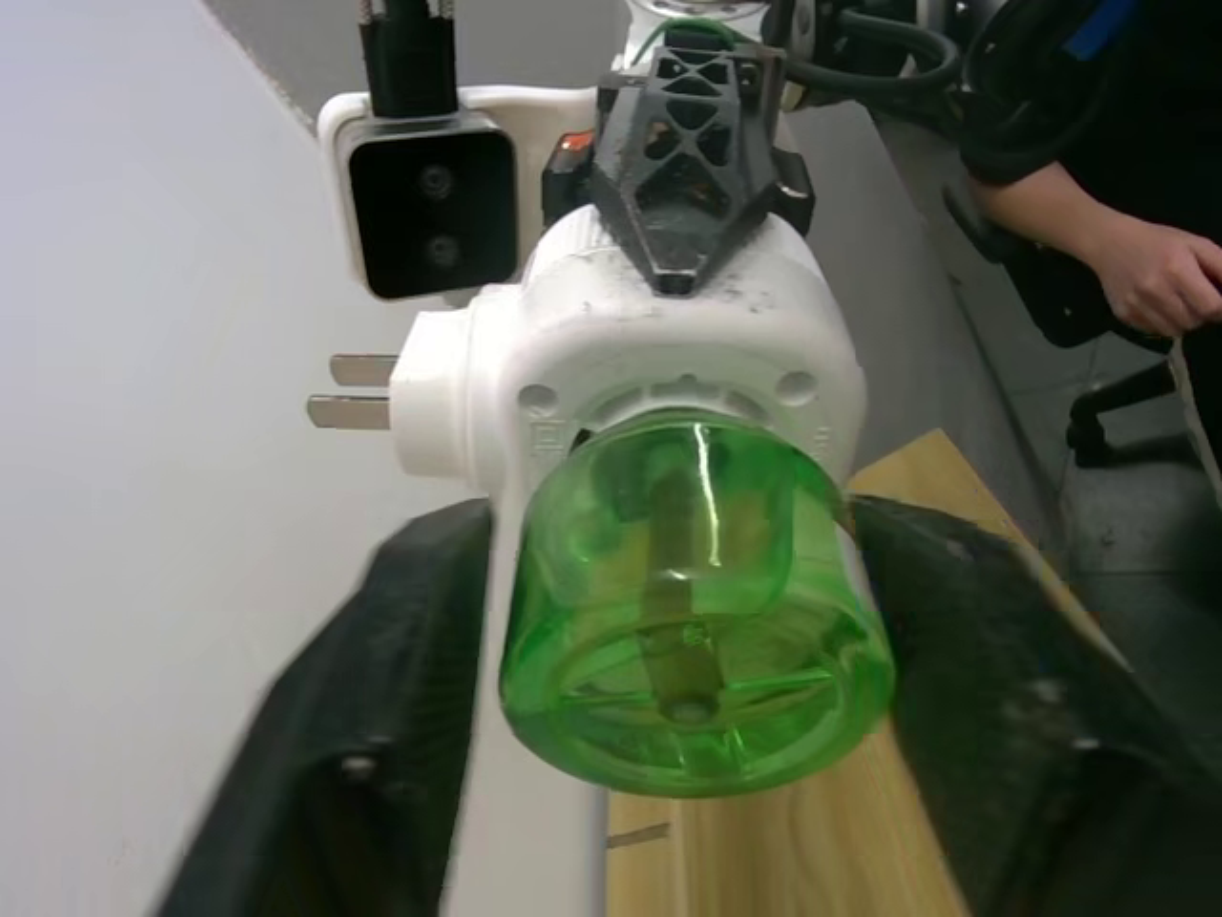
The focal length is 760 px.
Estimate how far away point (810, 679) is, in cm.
8.1
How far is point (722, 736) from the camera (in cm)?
8.7
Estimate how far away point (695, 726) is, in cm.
8.6
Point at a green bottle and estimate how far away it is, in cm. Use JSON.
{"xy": [697, 650], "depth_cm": 7.7}
